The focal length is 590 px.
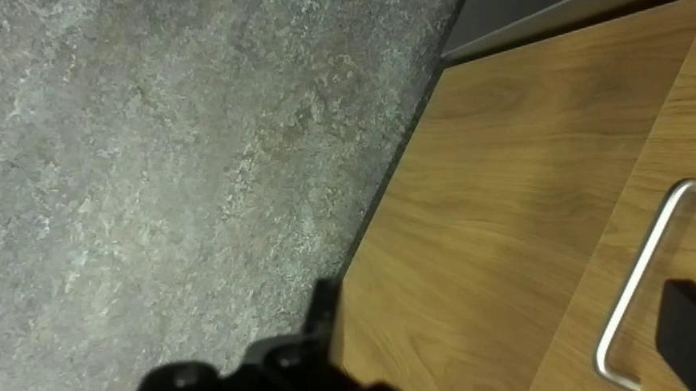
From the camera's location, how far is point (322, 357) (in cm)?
11.7

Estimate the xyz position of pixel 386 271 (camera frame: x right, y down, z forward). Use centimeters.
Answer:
(5.4, 10.6, 81.0)

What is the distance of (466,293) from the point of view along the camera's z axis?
560 millimetres

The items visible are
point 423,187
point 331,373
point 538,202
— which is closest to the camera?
point 331,373

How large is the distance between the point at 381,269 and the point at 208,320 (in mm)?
357

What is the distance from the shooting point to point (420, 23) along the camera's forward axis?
3.418 feet

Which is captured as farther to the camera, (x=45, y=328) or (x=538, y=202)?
(x=45, y=328)

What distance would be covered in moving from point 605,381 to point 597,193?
0.178 meters

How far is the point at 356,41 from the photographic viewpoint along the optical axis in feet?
3.351

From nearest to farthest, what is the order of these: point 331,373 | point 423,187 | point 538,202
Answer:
point 331,373 < point 538,202 < point 423,187

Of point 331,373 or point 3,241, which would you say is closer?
point 331,373

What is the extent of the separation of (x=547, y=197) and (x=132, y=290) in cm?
73.7

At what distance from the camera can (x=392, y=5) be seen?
3.371 feet

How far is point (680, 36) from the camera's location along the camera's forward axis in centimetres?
43.6

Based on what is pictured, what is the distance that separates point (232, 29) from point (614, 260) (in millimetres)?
789

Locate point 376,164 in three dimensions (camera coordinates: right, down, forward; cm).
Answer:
(5.2, -5.5, 105.0)

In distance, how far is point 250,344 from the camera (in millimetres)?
1036

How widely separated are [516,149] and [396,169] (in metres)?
0.478

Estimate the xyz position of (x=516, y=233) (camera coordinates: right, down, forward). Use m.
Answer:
(0.153, 0.034, 0.521)

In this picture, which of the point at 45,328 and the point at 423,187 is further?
the point at 45,328

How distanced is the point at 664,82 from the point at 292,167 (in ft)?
2.225

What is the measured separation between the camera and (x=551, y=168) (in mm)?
513

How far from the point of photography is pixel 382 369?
66.9 cm
